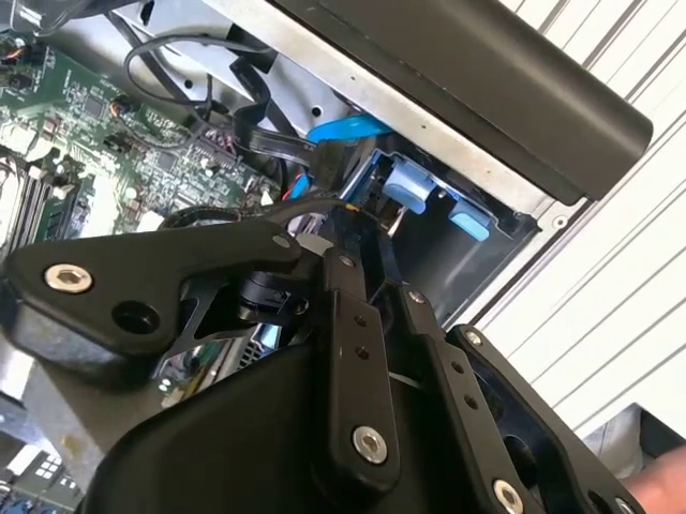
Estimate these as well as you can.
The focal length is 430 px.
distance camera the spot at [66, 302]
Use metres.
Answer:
0.065 metres.
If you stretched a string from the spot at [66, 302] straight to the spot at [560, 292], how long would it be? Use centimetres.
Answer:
36.4 centimetres.
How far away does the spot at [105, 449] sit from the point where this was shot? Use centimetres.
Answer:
6.0 centimetres.
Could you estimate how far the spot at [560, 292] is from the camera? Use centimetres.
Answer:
35.1 centimetres.
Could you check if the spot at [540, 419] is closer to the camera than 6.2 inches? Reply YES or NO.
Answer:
YES.
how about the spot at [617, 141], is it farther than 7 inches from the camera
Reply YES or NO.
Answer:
NO.
